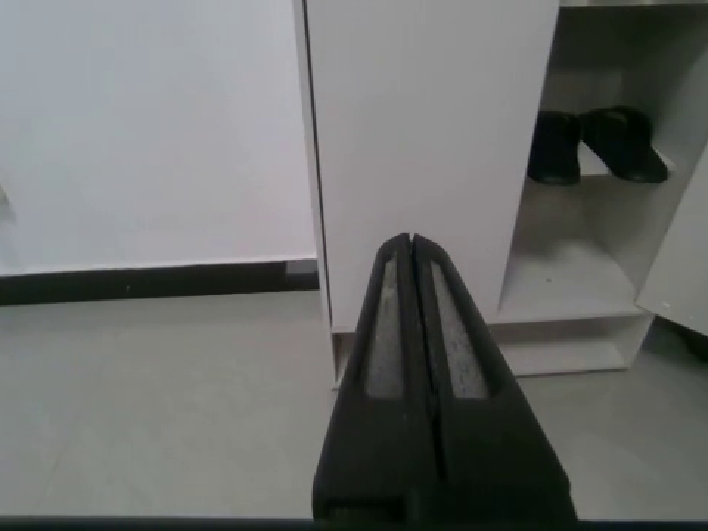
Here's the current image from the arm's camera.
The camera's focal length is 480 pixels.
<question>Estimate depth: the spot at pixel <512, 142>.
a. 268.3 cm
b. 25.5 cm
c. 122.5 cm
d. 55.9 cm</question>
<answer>d</answer>
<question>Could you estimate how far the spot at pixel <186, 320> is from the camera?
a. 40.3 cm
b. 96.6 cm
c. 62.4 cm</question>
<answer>b</answer>
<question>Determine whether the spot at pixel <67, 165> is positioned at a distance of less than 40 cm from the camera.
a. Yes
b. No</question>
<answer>b</answer>
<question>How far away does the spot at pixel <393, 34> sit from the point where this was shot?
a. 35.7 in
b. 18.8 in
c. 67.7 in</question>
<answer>b</answer>
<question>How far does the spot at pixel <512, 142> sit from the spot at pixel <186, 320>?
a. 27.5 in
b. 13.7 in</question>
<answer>a</answer>
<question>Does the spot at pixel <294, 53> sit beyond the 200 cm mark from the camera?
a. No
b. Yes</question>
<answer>a</answer>
